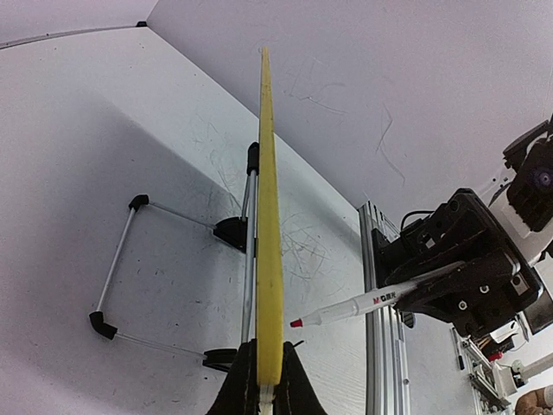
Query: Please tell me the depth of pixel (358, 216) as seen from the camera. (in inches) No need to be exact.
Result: The camera is 28 in from pixel (358, 216).
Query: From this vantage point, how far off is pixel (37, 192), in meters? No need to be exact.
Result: Around 0.21 m.
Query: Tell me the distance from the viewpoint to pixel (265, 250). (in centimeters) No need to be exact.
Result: It's about 8 cm away.
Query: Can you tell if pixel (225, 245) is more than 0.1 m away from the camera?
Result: yes
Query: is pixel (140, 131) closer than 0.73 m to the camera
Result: yes
